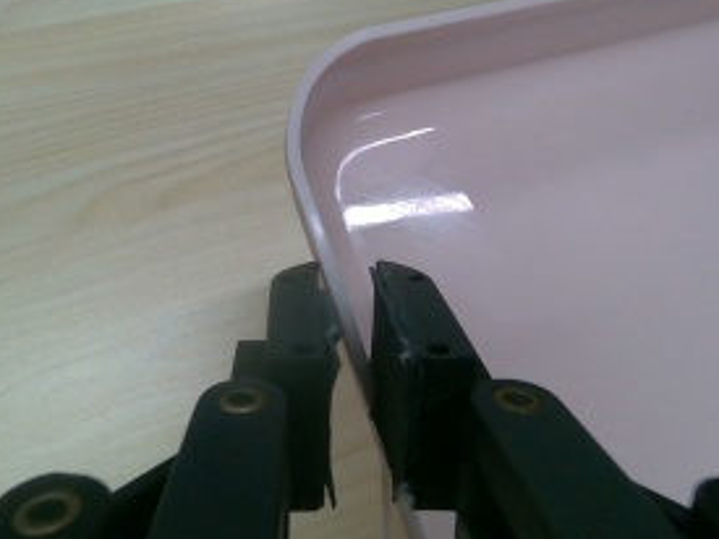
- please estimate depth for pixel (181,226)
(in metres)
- ~0.228 metres
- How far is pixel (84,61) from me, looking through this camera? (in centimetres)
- ~23.4 centimetres
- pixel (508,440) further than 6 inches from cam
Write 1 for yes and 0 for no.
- 0
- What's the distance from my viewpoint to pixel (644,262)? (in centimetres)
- ~18.4 centimetres
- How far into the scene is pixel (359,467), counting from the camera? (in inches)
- ~8.8 inches
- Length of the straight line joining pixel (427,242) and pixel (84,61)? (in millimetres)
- ~173 millimetres
